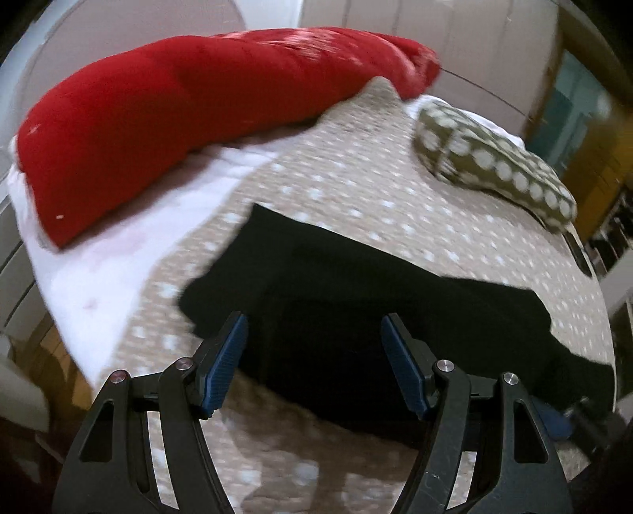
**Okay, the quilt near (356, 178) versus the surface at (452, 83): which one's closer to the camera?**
The quilt near (356, 178).

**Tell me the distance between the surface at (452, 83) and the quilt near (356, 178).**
198.5 centimetres.

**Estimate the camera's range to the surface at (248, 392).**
13.2 centimetres.

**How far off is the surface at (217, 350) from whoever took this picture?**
8.4 centimetres.

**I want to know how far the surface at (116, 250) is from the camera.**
17.6 centimetres.

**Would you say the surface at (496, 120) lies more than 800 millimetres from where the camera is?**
Yes.

